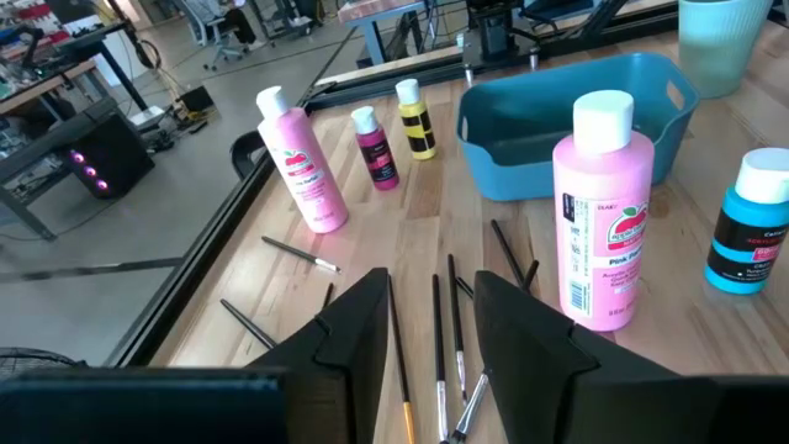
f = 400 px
If you walked around to the far side and faced the camera, would the pink bottle @ (604, 156) be on your left or right relative to the small magenta bottle @ (371, 137)? Answer: left
Which side of the image centre has room free of the pink bottle @ (604, 156), left or right? Answer: left
If the two objects were slid sideways until they lined up along the camera's line of sight, which would block the other from view, the small magenta bottle @ (371, 137) or the pink bottle @ (604, 156)? Answer: the pink bottle
If they were exactly equal in size, which would fill more of the frame: the pink bottle @ (604, 156) or the small magenta bottle @ (371, 137)? Answer: the pink bottle
